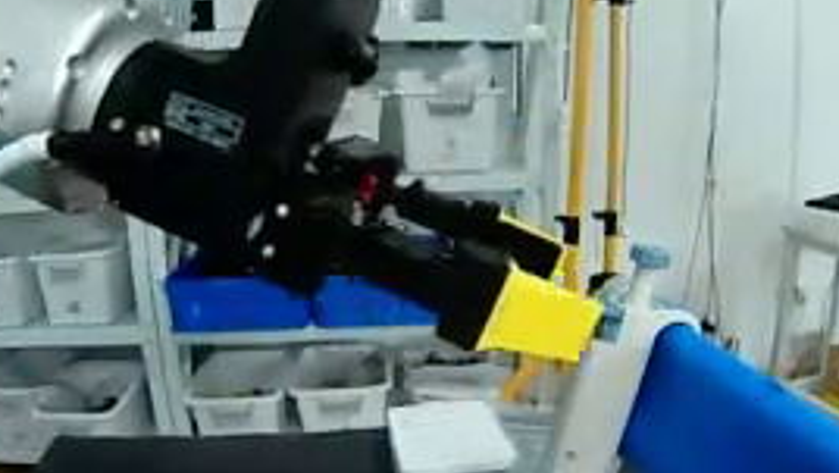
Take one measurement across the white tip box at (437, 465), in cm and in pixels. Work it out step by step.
Real size ≈ 10.6 cm
Edge pixels: (396, 465), (514, 465)
Size in the image = 514 - 396 = 118 px
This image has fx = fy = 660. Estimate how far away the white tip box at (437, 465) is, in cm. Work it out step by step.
Depth = focal length · real size / size in the image = 660 · 10.6 / 118 = 59.3 cm
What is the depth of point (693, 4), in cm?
241.2
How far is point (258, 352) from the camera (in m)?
2.114
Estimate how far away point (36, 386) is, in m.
1.707
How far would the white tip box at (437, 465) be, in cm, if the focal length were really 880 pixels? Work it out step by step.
Depth = focal length · real size / size in the image = 880 · 10.6 / 118 = 79.1 cm
